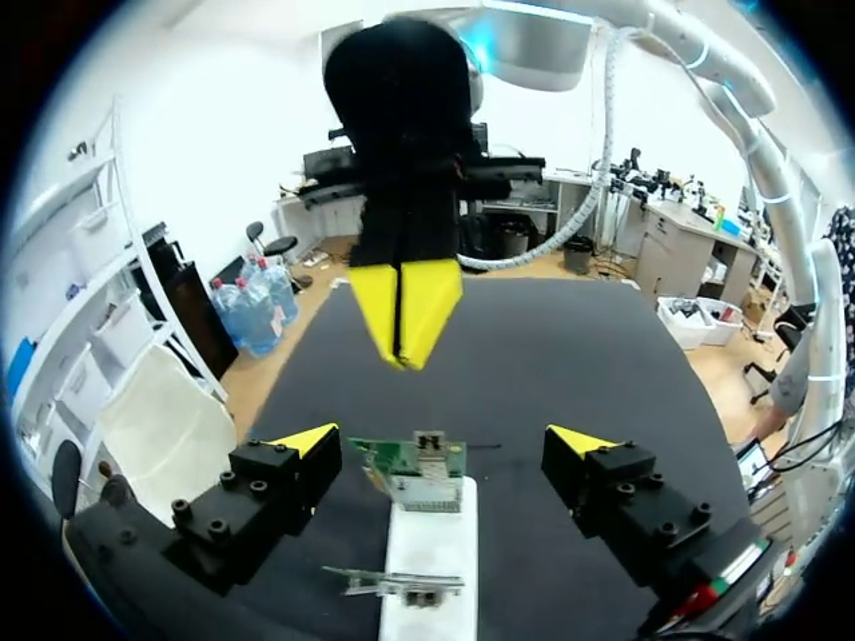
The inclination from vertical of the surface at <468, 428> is 90 deg.
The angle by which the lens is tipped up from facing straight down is 52 deg.
